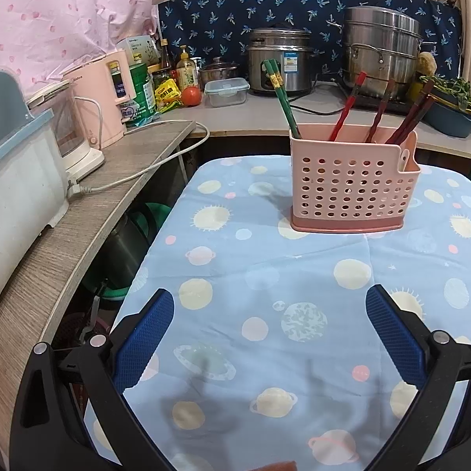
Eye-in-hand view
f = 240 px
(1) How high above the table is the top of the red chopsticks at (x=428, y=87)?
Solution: The top of the red chopsticks at (x=428, y=87) is 227 mm above the table.
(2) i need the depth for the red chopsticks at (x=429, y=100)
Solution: The z-distance from the camera to the red chopsticks at (x=429, y=100) is 208 mm.
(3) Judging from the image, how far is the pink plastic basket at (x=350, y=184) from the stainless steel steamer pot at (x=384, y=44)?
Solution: As the crow flies, the pink plastic basket at (x=350, y=184) to the stainless steel steamer pot at (x=384, y=44) is 595 mm.
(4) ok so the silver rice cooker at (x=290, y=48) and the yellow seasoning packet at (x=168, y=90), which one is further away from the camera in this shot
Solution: Of the silver rice cooker at (x=290, y=48) and the yellow seasoning packet at (x=168, y=90), the one with the larger depth is the yellow seasoning packet.
